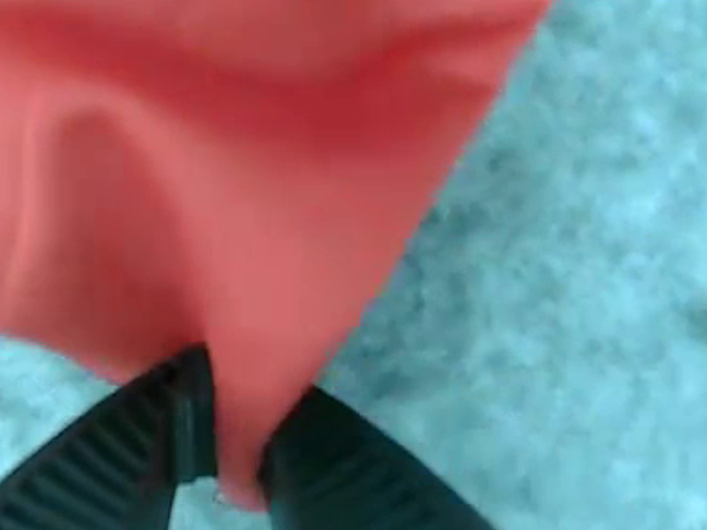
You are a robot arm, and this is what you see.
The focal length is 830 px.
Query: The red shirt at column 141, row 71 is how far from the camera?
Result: 11.6 centimeters.
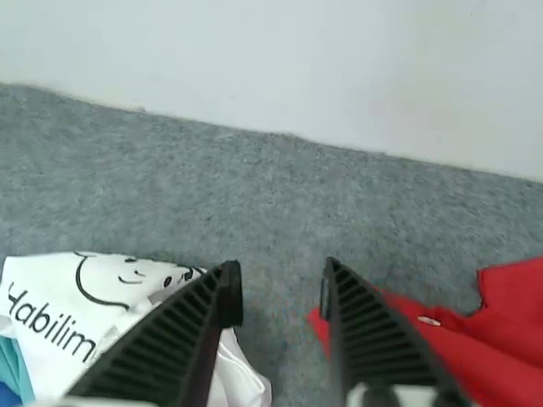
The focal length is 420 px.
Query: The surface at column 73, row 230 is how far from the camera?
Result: 41.2 centimeters.
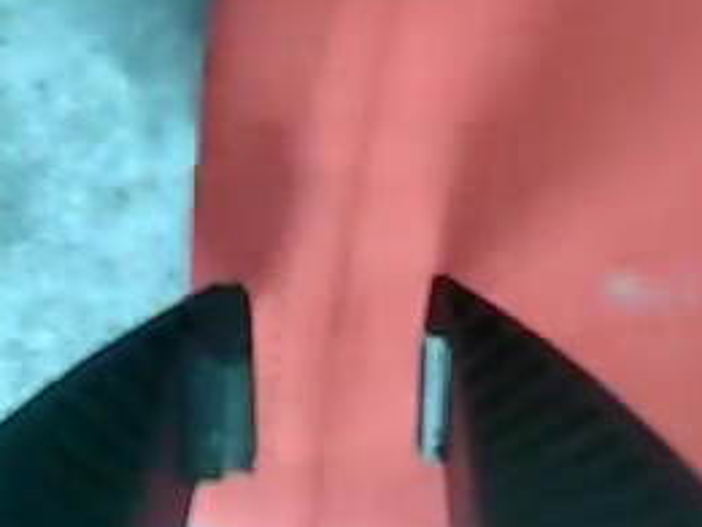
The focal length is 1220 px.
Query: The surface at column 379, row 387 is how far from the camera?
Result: 16.8 centimeters.
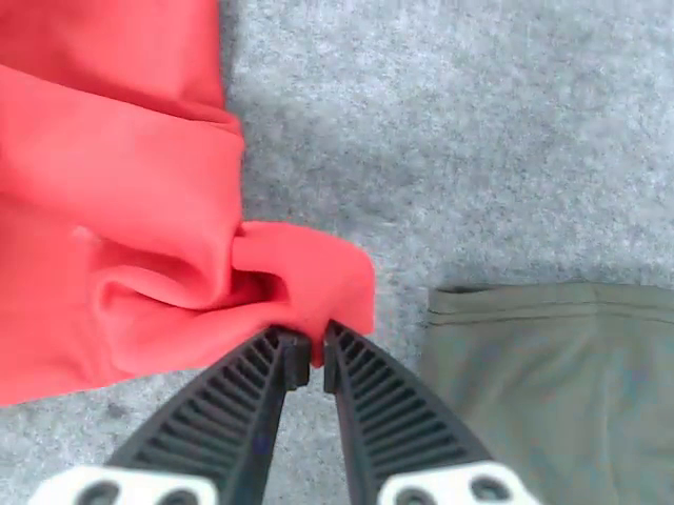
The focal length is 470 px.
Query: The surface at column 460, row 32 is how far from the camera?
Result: 26.6 centimeters.
